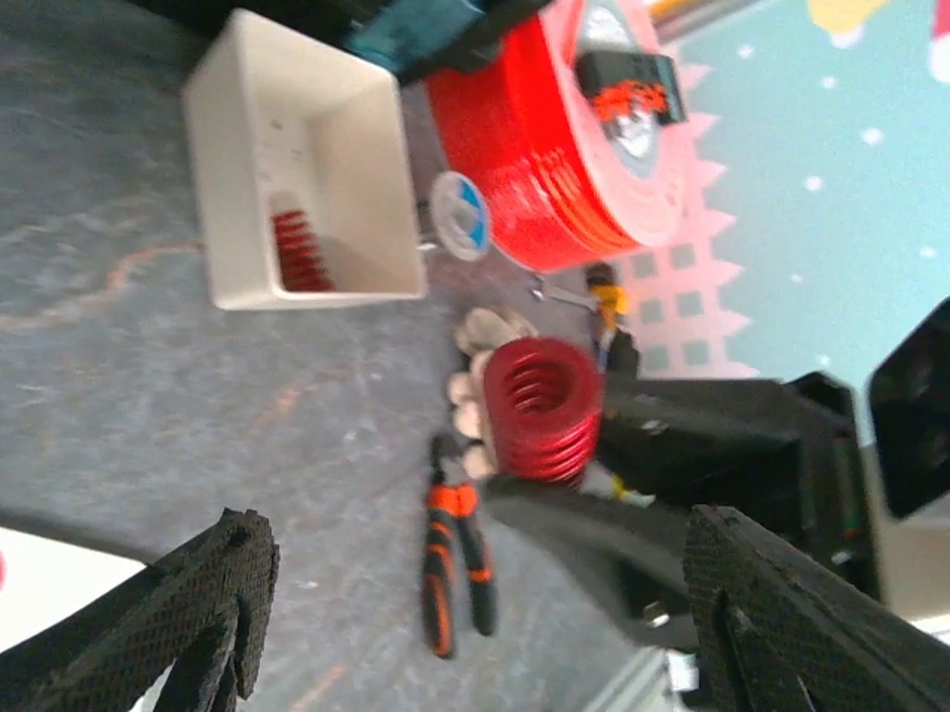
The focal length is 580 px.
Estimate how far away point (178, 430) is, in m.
0.30
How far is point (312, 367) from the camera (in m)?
0.37
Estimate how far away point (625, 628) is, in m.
0.18
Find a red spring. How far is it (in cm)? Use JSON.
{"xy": [542, 381], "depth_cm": 15.6}
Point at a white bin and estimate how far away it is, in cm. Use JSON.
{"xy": [294, 122], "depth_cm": 38.6}
